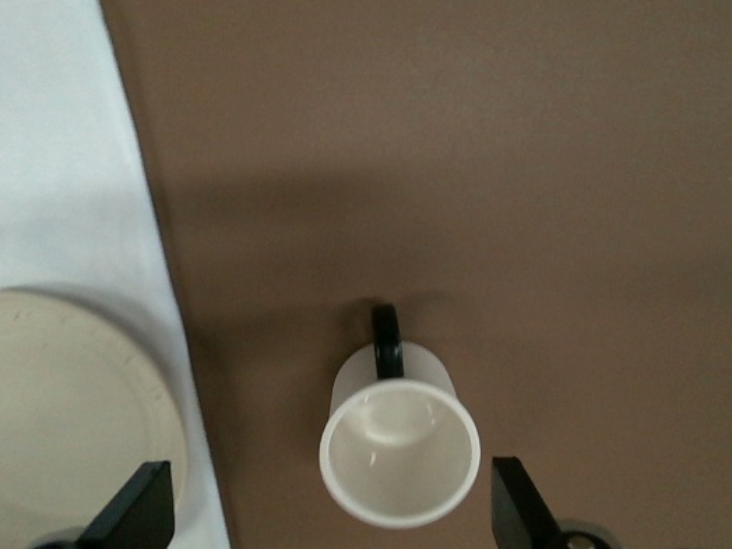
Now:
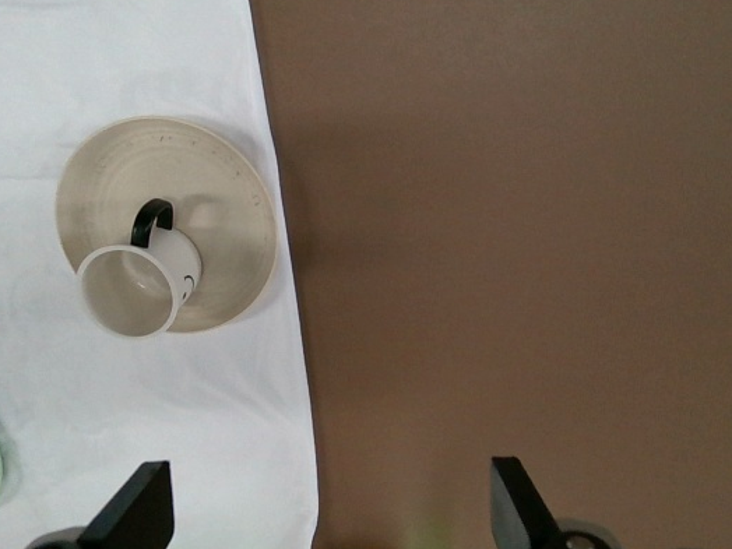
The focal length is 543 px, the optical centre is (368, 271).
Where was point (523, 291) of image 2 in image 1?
hidden
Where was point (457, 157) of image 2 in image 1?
[433, 318]
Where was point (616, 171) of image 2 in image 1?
[648, 325]
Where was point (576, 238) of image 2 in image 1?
[600, 414]
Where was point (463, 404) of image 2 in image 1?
out of view
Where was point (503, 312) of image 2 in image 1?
hidden
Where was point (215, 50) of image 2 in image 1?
[89, 194]
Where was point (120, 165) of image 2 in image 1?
out of view
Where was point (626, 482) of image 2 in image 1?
out of view
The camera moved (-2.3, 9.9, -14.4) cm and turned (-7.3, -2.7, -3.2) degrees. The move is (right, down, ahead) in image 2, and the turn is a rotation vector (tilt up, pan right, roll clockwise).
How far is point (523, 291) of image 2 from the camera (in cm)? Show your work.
In image 1: hidden, so can't triangulate
Depth ≈ 57.1 cm
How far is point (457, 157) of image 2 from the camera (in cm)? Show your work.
In image 1: (433, 318)
Lens distortion: small
With the camera's turn undone = (433, 318) rotated by (7.3, 2.7, 3.2) degrees = (458, 253)
Shift in y = 253 − 157 = 96 px
Pixels from centre = 253 − 271 = -18 px
Depth = (focal length × move down − pixels from centre × move ahead) ÷ shift = (543 × 9.9 − (-18) × (-14.4)) ÷ 96 = (5375.7 − 259.2) ÷ 96 = 5116.5 ÷ 96 = 53.3 cm
